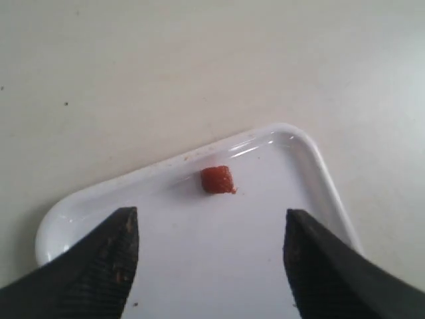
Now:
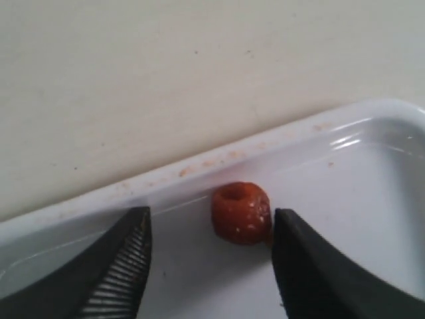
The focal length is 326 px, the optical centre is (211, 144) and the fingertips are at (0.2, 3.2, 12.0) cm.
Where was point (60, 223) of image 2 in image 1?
[118, 188]
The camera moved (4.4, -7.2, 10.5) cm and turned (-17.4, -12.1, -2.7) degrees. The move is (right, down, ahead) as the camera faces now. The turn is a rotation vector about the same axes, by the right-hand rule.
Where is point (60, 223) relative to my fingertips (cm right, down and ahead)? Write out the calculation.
Match in image 1: (118, 188)
Lens distortion: small
Corrected for the turn = (118, 188) rotated by (17.4, 12.1, 2.7) degrees = (190, 85)
Shift in y = 85 - 223 = -138 px
Pixels from centre = 85 - 144 = -59 px
Depth = (focal length · move down - pixels from centre · move ahead) / shift = (326 · (-7.2) - (-59) · 10.5) / (-138) = (-2347.2 - (-619.5)) / (-138) = -1727.7 / (-138) = 12.5 cm
Right of the camera = (x - centre x) · depth / focal length = (60 - 211) · 12.5 / 326 = -5.8 cm
Down from the camera = (y - centre y) · depth / focal length = (223 - 144) · 12.5 / 326 = 3.0 cm
Offset = (right, down, depth) - fingertips = (-5.8, 3.0, 12.5) - (0.2, 3.2, 12.0) = (-6.0, -0.2, 0.5) cm
Between the fingers? no
